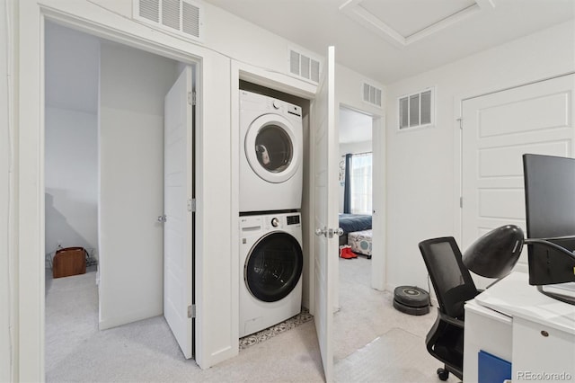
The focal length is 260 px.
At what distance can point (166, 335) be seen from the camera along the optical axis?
2.07m

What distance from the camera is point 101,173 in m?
2.20

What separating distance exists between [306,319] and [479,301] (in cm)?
161

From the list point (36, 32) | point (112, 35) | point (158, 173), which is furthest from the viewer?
point (158, 173)

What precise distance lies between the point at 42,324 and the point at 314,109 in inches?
89.2

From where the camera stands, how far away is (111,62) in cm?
219

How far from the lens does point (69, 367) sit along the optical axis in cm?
168

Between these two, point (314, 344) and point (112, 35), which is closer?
point (112, 35)

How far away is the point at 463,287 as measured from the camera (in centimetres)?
141

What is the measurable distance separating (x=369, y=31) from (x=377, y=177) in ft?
5.11

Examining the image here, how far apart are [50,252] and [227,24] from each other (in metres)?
4.36

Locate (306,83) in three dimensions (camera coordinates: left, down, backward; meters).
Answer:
(-0.17, -0.93, -2.22)

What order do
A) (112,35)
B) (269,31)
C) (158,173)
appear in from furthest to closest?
(158,173), (269,31), (112,35)

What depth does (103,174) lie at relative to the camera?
2.21 meters

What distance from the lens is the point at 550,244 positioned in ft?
2.60

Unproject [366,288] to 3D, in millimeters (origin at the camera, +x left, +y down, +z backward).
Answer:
(-948, 1164, -3105)

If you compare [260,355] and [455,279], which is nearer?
[455,279]

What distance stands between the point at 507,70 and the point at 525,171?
73.7 inches

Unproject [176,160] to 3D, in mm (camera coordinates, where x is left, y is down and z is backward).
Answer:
(863, -241, -2004)

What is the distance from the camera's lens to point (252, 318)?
2008 millimetres

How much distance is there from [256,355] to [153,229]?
1.42m

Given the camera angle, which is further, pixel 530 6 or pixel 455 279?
pixel 530 6

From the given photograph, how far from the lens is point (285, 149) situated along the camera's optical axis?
227 centimetres
